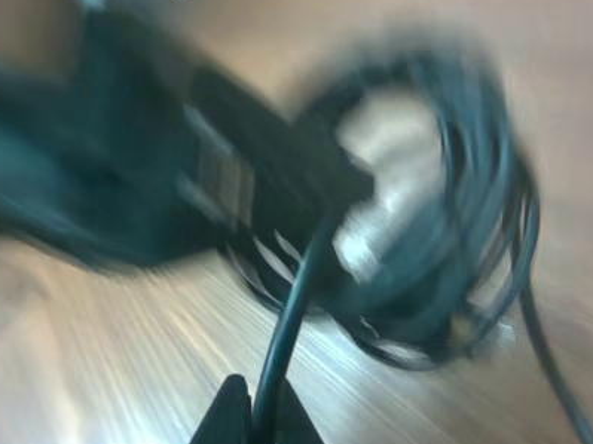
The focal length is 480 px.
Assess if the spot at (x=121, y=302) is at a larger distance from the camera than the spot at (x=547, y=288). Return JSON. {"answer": true}
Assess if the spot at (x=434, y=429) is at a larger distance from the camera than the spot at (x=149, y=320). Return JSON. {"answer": false}
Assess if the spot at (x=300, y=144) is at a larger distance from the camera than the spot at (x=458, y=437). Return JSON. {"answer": false}
